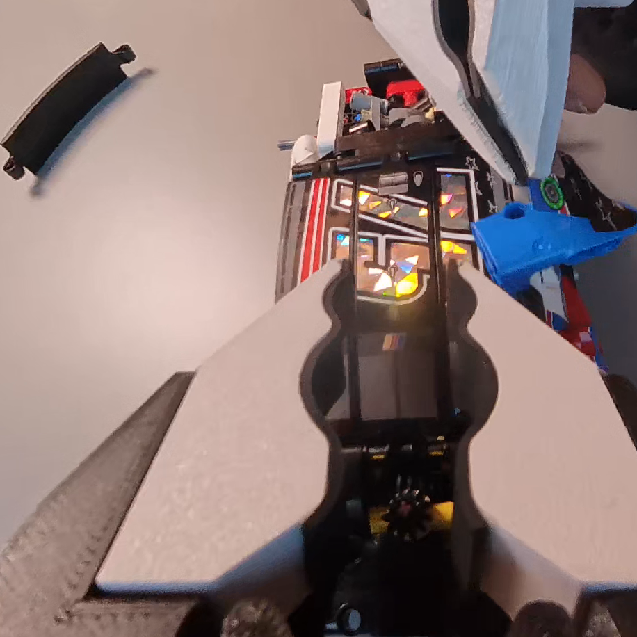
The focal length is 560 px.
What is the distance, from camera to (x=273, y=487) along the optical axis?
7.6 centimetres

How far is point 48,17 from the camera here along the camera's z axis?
0.432 m

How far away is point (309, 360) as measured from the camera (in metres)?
0.099

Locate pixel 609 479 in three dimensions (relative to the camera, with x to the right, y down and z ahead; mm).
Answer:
(40, 22, 71)

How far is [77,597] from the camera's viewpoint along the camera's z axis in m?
0.067

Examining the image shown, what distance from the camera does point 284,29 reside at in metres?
0.348

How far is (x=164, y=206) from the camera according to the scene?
305 millimetres

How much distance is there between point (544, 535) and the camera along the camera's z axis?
0.065 meters

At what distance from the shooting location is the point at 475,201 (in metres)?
0.161

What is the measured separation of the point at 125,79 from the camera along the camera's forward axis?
0.369 meters
